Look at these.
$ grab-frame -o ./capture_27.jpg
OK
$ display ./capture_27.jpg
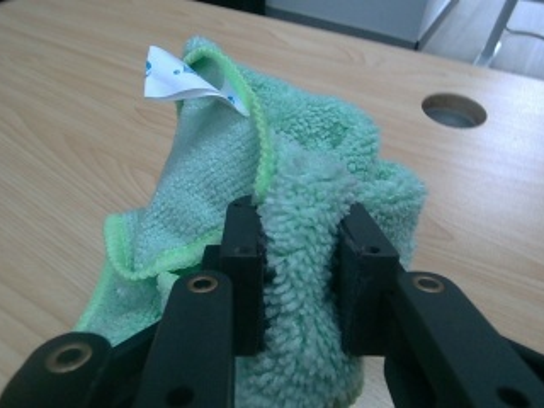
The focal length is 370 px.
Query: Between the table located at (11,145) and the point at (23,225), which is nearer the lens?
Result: the point at (23,225)
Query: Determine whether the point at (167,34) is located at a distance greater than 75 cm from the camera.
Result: no
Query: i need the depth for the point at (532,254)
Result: approximately 21 cm
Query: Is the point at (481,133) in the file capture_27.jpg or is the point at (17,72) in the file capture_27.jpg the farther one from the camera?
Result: the point at (17,72) in the file capture_27.jpg
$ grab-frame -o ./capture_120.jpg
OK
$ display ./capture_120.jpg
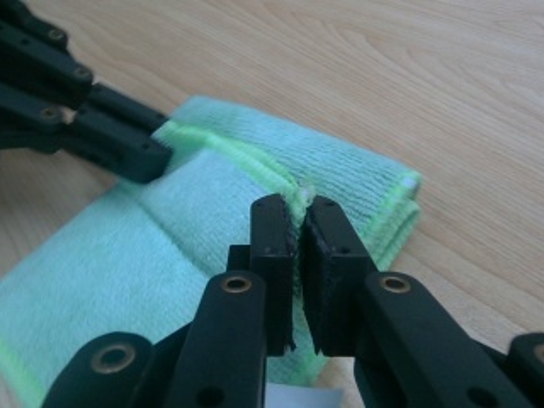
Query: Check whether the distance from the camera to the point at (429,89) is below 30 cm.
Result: yes
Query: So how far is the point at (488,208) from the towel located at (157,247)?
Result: approximately 13 cm
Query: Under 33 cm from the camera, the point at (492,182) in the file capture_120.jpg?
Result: yes
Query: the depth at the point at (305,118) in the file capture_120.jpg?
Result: approximately 19 cm
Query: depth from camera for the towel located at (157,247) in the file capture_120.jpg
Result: approximately 12 cm
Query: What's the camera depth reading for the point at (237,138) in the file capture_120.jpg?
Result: approximately 14 cm
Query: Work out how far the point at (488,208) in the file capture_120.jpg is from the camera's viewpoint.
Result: approximately 15 cm
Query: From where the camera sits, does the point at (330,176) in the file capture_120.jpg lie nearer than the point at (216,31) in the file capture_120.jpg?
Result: yes
